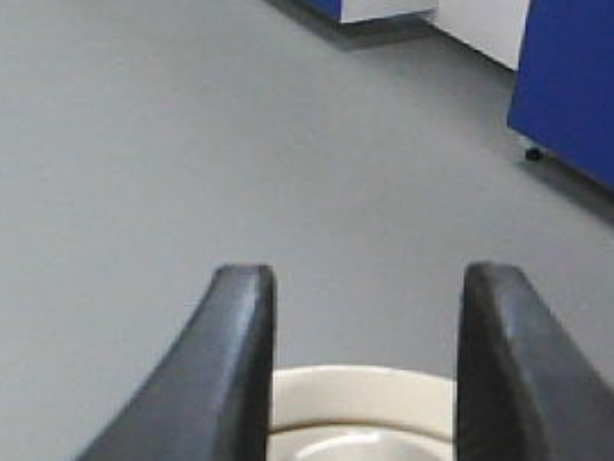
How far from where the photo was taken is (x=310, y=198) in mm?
2264

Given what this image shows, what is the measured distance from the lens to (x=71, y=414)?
1671 mm

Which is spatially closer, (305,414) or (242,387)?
(242,387)

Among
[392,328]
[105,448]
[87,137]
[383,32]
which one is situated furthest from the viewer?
[383,32]

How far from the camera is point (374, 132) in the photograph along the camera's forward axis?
2553 millimetres

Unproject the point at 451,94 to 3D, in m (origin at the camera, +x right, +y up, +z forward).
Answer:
(0.359, 0.338, 2.779)

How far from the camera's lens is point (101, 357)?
1.79 m

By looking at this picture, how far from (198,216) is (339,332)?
1.400 ft

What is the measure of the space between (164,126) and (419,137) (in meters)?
0.57

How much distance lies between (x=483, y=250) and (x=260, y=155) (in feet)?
1.78

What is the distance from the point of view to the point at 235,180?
2.30 m

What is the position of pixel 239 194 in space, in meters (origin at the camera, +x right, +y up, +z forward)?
(-0.134, 0.073, 2.258)

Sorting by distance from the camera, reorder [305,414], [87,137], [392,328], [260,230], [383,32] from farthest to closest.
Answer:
[383,32] > [87,137] > [260,230] > [392,328] > [305,414]

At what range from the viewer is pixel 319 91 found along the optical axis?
2.72 meters

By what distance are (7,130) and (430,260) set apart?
3.118 ft

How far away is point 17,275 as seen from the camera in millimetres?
1953

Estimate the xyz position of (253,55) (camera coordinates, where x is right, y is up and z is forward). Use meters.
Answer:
(-0.140, 0.450, 2.877)

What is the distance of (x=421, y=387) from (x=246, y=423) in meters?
0.14

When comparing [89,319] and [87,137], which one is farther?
[87,137]

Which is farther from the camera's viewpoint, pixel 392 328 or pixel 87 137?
pixel 87 137

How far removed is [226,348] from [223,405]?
0.01 meters

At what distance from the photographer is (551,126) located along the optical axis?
234.2 cm

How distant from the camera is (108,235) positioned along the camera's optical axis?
82.16 inches
